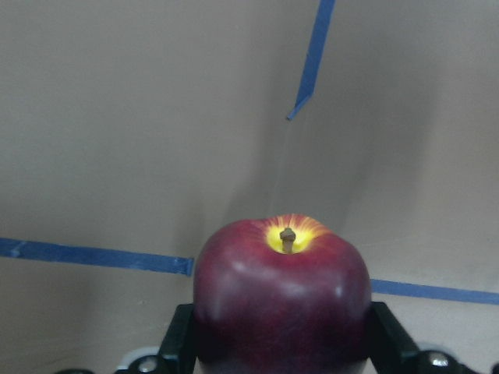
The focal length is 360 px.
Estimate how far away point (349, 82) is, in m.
0.231
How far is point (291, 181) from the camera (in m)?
0.227
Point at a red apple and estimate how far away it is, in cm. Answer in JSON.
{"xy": [283, 286], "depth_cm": 14.2}
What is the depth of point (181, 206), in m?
0.209
